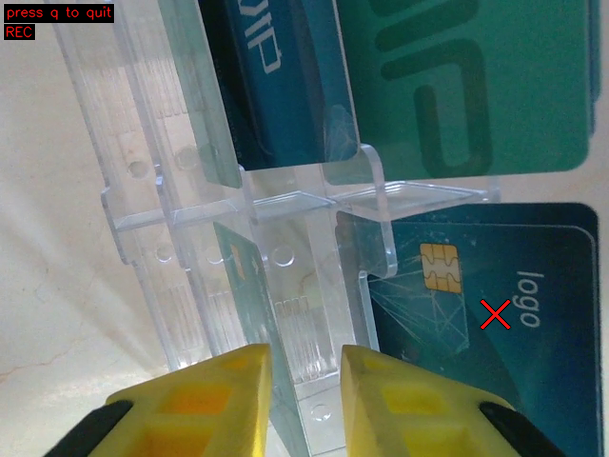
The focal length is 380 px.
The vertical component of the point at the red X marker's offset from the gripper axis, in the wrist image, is 2.3 centimeters up.
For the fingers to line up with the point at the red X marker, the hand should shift 3.8 centimeters right.
